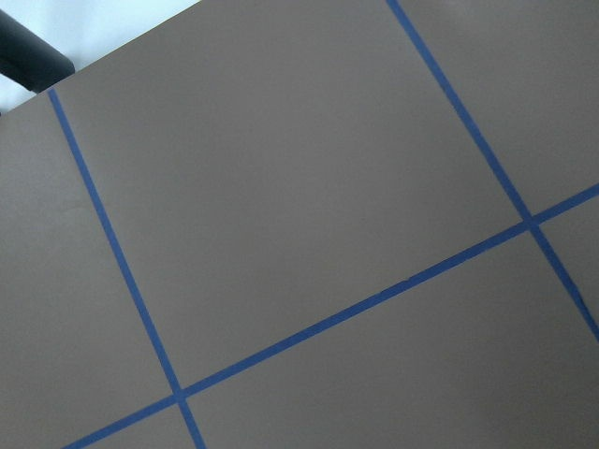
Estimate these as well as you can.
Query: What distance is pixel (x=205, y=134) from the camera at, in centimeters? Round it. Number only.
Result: 49
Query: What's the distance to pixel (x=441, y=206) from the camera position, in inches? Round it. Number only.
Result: 17
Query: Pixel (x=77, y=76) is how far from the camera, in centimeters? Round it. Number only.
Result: 52
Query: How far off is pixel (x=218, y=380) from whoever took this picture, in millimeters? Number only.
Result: 458
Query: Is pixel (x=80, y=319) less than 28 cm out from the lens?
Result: No.
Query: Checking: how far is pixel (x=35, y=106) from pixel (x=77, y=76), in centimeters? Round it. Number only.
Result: 6
